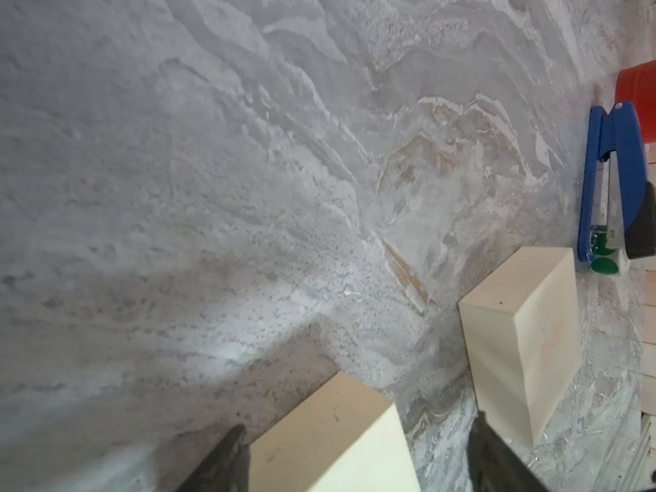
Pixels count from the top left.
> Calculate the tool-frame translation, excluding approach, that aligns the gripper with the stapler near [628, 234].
You'd move 10.1 inches right and 1.2 inches down.
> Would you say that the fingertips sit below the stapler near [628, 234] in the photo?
Yes.
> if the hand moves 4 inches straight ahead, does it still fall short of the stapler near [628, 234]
Yes
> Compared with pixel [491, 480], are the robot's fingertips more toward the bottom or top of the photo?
The robot's fingertips are nearer the top of the photo than pixel [491, 480].
